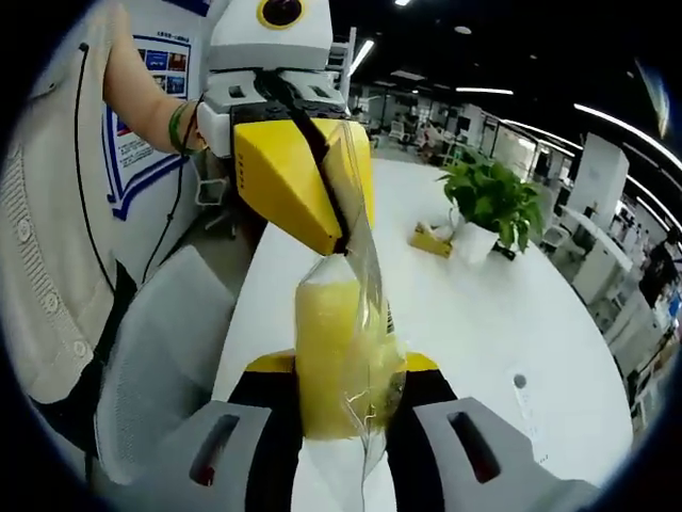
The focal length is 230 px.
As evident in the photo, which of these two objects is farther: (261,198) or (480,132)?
(480,132)

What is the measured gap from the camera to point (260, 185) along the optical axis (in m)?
0.063

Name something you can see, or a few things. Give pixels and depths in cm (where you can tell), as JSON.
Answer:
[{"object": "white table", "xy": [469, 309], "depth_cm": 48.2}, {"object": "potted green plant", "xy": [490, 208], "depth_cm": 48.0}, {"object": "yellow silicone block", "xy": [330, 357]}, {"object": "clear plastic bag", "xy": [362, 321]}]

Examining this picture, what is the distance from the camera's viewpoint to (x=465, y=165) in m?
0.562

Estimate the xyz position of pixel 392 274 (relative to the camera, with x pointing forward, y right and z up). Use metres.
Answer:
(0.570, 0.130, -0.059)

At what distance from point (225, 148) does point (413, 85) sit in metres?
6.460

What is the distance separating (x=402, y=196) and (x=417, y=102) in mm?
5504

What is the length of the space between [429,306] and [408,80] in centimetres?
625.6

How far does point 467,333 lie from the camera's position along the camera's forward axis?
42.5 cm

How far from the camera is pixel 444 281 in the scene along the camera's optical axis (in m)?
0.564

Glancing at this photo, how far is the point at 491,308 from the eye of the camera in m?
0.487

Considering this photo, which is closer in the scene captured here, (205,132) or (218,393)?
(205,132)

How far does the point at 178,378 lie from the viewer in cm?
25.9

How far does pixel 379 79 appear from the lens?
4600 millimetres

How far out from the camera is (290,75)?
0.101 meters

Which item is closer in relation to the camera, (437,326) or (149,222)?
(437,326)

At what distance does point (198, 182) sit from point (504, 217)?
2.064 m

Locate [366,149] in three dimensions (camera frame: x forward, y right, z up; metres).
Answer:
(0.075, 0.008, 0.037)
